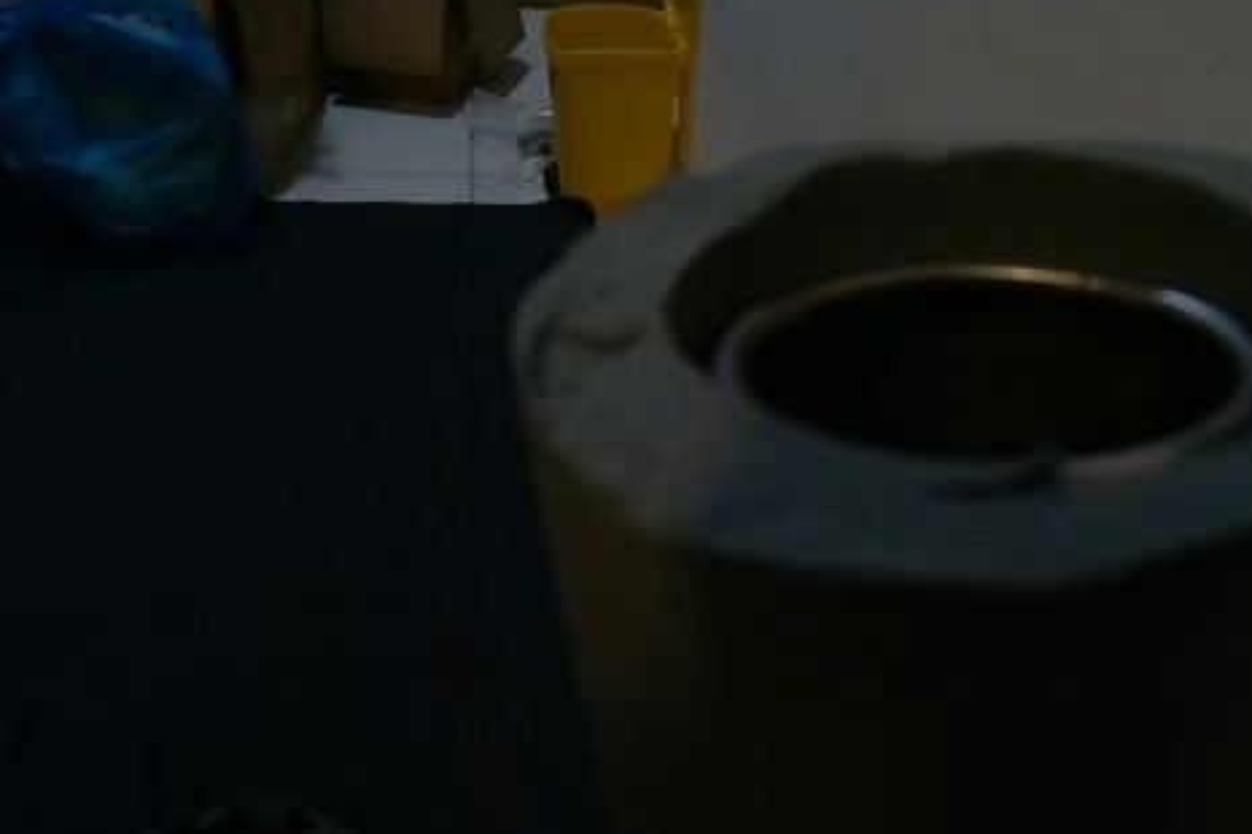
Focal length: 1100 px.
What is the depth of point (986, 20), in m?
0.64
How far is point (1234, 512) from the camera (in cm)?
10.2
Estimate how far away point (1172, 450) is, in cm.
11.0
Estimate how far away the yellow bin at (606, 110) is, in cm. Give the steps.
Real size ≈ 17.5 cm
Opposite edges: (555, 110), (677, 110)
Apparent size = 677 − 555 = 122 px
Distance = focal length × real size / apparent size = 1100 × 17.5 / 122 = 157.8 cm
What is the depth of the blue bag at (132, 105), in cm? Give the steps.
Real size ≈ 30.2 cm
Opposite edges: (7, 163), (225, 64)
Apparent size = √((225 − 7)² + (163 − 64)²) = 239 px
Distance = focal length × real size / apparent size = 1100 × 30.2 / 239 = 139.0 cm
